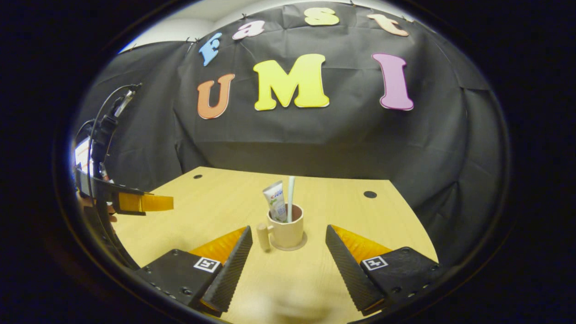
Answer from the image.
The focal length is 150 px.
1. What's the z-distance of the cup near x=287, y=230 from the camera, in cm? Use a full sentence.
The camera is separated from the cup near x=287, y=230 by 26.6cm.
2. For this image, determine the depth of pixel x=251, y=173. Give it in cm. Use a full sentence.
Pixel x=251, y=173 appears at a camera distance of 77.7cm.
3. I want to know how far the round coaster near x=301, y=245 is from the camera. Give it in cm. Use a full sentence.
From the viewpoint of this photo, the round coaster near x=301, y=245 is 28.8cm away.
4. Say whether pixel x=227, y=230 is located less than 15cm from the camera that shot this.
Nope
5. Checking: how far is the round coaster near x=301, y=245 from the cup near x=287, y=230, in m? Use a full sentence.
A straight line from the round coaster near x=301, y=245 to the cup near x=287, y=230 would be 0.070m long.
